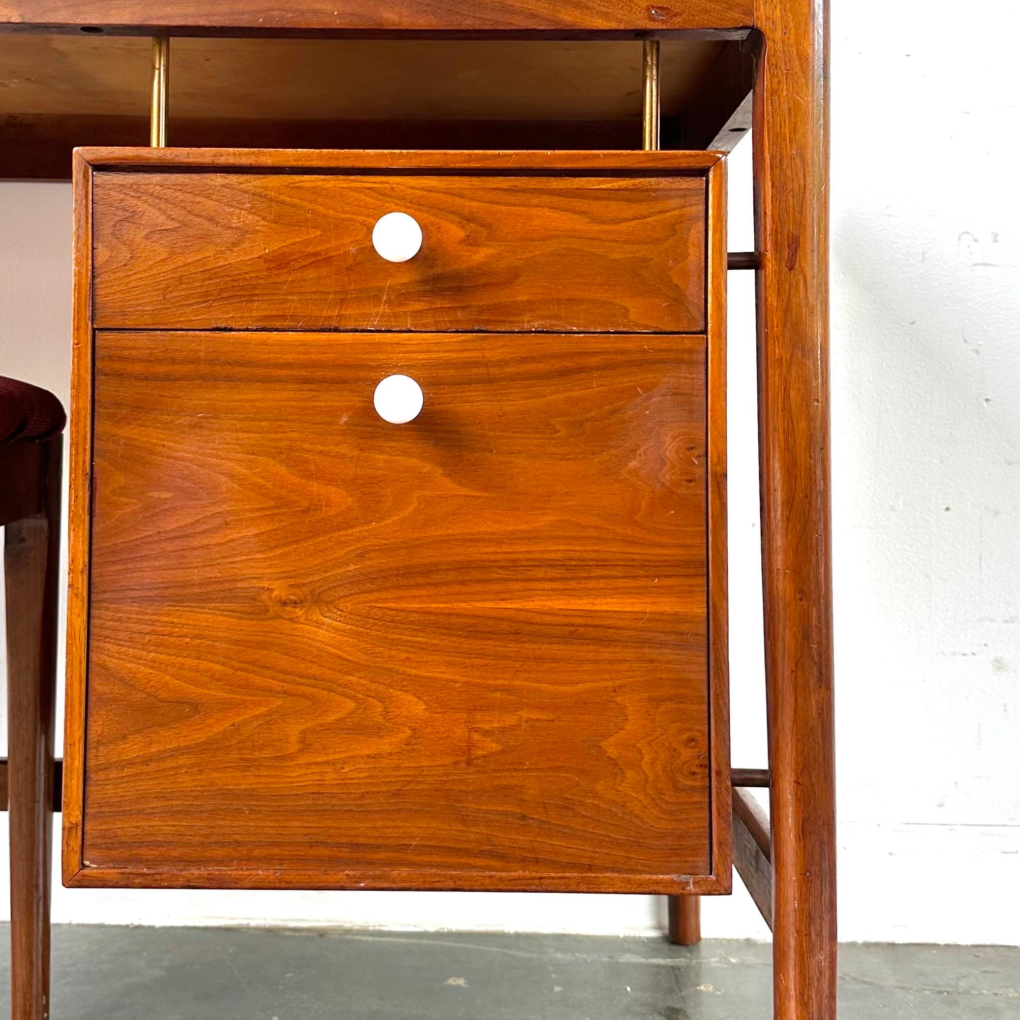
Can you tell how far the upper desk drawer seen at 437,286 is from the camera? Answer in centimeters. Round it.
98 cm
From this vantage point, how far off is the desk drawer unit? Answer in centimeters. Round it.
99 cm
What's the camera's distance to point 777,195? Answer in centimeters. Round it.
101 cm
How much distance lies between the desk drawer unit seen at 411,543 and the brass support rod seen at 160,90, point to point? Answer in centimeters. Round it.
30 cm
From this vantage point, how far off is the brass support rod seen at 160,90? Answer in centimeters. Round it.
102 cm
